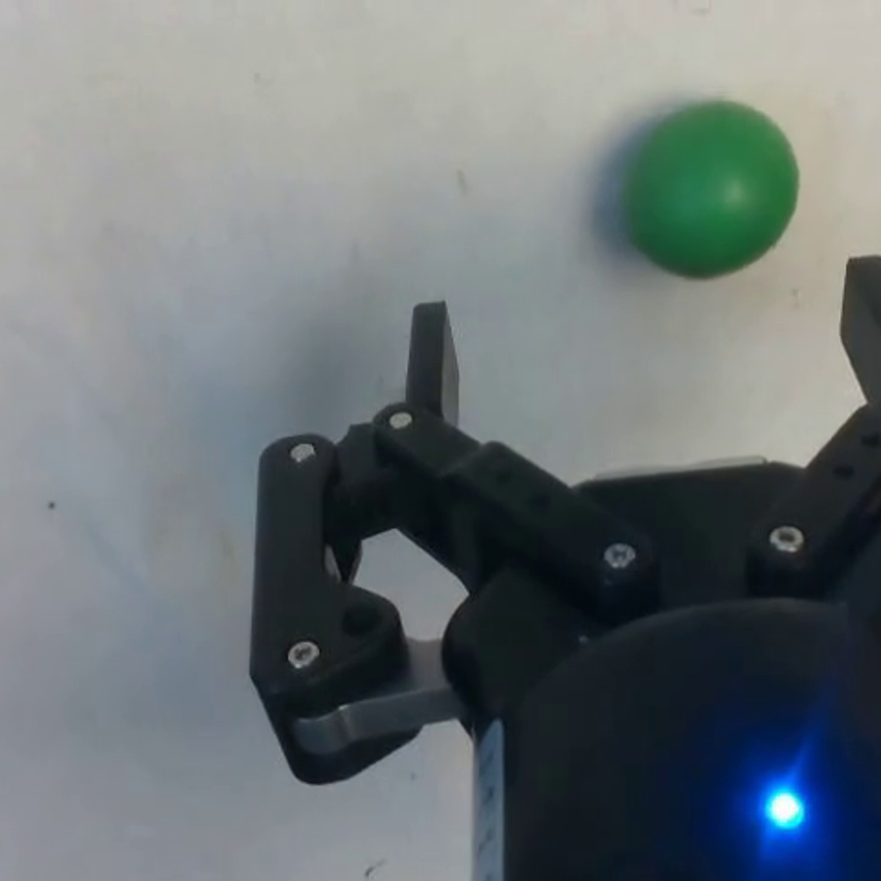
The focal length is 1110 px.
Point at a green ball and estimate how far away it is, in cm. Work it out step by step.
Position in the image: (711, 197)
Endpoints: (711, 101), (711, 276)
Size in the image = 276 - 101 = 175 px
Physical size ≈ 4.2 cm
Depth = focal length × physical size / size in the image = 1110 × 4.2 / 175 = 26.6 cm
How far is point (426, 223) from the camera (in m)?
0.306
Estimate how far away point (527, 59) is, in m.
0.282
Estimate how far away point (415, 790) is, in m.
0.456
